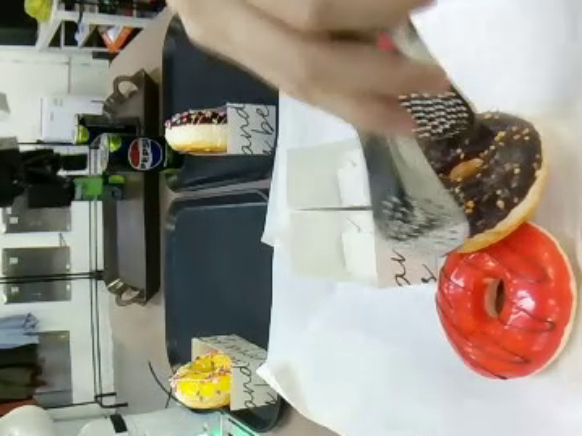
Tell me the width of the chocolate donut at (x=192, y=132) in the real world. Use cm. Close to 4.5 cm.
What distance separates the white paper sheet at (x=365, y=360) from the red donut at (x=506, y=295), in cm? I get 16.4 cm.
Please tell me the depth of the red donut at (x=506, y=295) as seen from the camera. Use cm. I'd say 30.5 cm.
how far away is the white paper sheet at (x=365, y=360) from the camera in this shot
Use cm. Roughly 45.3 cm from the viewpoint.
